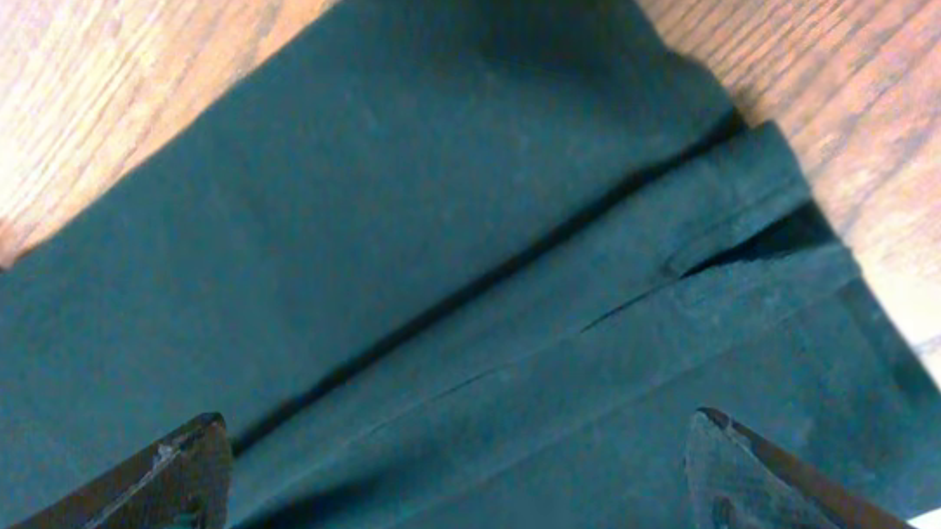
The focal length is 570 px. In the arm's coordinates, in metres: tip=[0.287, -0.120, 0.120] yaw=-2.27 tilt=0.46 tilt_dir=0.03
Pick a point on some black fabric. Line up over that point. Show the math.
Black fabric: pixel (471, 252)
Going straight down, the gripper lands at: (561, 313)
Error right in the picture ≈ -0.036 m
Error up in the picture ≈ 0.023 m
Picture right, in the arm's axes = (cos(yaw), sin(yaw)) = (cos(-2.27), sin(-2.27)) = (-0.644, -0.765)
Picture up, in the arm's axes = (-sin(yaw), cos(yaw)) = (0.765, -0.644)
Move = error right × picture right + error up × picture up = -0.036 × (-0.644, -0.765) + 0.023 × (0.765, -0.644) = (0.041, 0.013) m
Target = tip + move = (0.287, -0.120) + (0.041, 0.013) = (0.328, -0.107) m
Length of the move = √(0.041² + 0.013²) = 0.043 m
Lined up before moving (within 0.02 m)? 0.043 ≥ 0.02, so no
